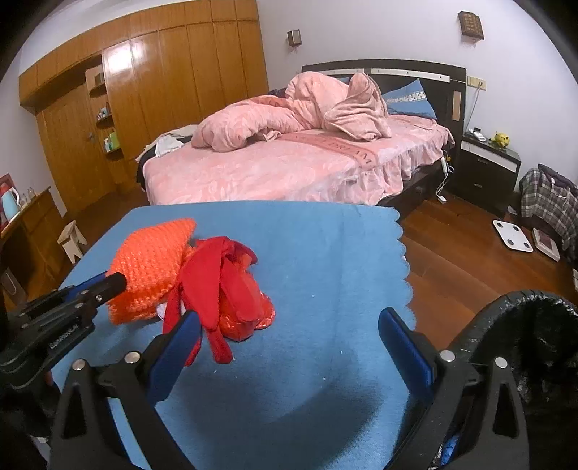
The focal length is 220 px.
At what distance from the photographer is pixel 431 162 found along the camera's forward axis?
1047mm

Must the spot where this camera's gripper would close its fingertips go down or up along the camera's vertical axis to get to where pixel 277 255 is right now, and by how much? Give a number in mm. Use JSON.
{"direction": "up", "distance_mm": 27}

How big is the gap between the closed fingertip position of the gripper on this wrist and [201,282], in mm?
84

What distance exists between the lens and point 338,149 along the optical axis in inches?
30.09

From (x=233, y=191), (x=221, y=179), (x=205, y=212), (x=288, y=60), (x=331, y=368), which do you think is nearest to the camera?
(x=331, y=368)

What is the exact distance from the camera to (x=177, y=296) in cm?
17.0

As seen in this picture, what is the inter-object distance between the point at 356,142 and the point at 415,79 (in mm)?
1313

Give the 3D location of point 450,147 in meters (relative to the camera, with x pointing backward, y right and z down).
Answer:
(-1.191, 1.192, -0.736)

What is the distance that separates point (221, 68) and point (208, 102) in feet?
1.878

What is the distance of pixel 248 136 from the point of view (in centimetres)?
84.8

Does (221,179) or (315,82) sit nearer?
(221,179)

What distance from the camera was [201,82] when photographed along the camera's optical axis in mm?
2210

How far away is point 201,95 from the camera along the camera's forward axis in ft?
7.575

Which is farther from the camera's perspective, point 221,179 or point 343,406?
point 221,179

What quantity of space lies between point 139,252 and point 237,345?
135 millimetres

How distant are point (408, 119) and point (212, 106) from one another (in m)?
2.527

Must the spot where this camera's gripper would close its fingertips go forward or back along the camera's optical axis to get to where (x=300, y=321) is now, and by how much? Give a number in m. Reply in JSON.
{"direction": "forward", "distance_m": 0.069}

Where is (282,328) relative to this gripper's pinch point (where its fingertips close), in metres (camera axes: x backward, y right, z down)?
(-0.064, -0.007, 0.038)

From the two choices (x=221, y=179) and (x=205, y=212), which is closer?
(x=205, y=212)

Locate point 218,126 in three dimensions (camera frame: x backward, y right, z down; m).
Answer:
(-0.825, -0.305, -0.520)

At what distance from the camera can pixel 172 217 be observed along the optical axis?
385 millimetres

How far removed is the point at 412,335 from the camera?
0.255 feet

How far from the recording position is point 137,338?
190 mm

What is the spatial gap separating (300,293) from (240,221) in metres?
0.167

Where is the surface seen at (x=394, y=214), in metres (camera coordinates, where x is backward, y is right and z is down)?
(-0.314, 0.163, -0.050)

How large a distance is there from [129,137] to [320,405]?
10.219ft

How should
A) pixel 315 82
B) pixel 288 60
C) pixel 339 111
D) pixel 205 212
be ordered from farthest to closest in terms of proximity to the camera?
pixel 288 60
pixel 315 82
pixel 339 111
pixel 205 212
